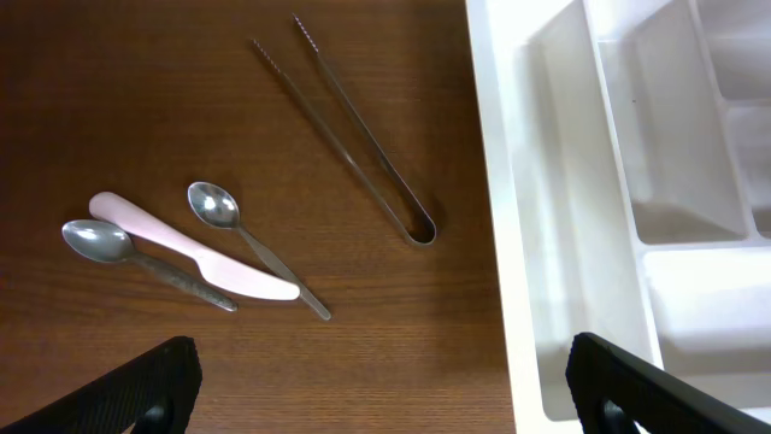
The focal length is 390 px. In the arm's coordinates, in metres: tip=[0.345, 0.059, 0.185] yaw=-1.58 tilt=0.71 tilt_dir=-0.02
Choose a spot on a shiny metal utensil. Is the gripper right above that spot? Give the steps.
Shiny metal utensil: pixel (422, 239)
Where the gripper would land: (381, 331)
Error right in the image ≈ 0.030 m
Error up in the image ≈ 0.068 m
Image right, in the arm's axes = (cos(yaw), sin(yaw)) = (cos(-1.58), sin(-1.58)) = (-0.009, -1.000)
Image up, in the arm's axes = (-sin(yaw), cos(yaw)) = (1.000, -0.009)
Move = error right · image right + error up · image up = 0.030 · (-0.009, -1.000) + 0.068 · (1.000, -0.009) = (0.068, -0.031) m
Target = tip + move = (0.345, 0.059) + (0.068, -0.031) = (0.413, 0.028) m
Distance to move = √(0.068² + (-0.031)²) = 0.075 m
Lined up (within 0.02 m)? 0.075 ≥ 0.02, so no
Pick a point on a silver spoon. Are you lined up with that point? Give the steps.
Silver spoon: pixel (212, 203)
Where the gripper would land: (381, 331)
Error right in the image ≈ -0.124 m
Error up in the image ≈ 0.088 m
Image right, in the arm's axes = (cos(yaw), sin(yaw)) = (cos(-1.58), sin(-1.58)) = (-0.009, -1.000)
Image up, in the arm's axes = (-sin(yaw), cos(yaw)) = (1.000, -0.009)
Move = error right · image right + error up · image up = -0.124 · (-0.009, -1.000) + 0.088 · (1.000, -0.009) = (0.089, 0.123) m
Target = tip + move = (0.345, 0.059) + (0.089, 0.123) = (0.434, 0.182) m
Distance to move = √(0.089² + 0.123²) = 0.152 m
Lined up (within 0.02 m)? 0.152 ≥ 0.02, so no
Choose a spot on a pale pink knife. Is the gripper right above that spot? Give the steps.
Pale pink knife: pixel (225, 273)
Where the gripper would land: (381, 331)
Error right in the image ≈ -0.115 m
Error up in the image ≈ 0.040 m
Image right, in the arm's axes = (cos(yaw), sin(yaw)) = (cos(-1.58), sin(-1.58)) = (-0.009, -1.000)
Image up, in the arm's axes = (-sin(yaw), cos(yaw)) = (1.000, -0.009)
Move = error right · image right + error up · image up = -0.115 · (-0.009, -1.000) + 0.040 · (1.000, -0.009) = (0.041, 0.115) m
Target = tip + move = (0.345, 0.059) + (0.041, 0.115) = (0.386, 0.174) m
Distance to move = √(0.041² + 0.115²) = 0.122 m
Lined up (within 0.02 m)? 0.122 ≥ 0.02, so no
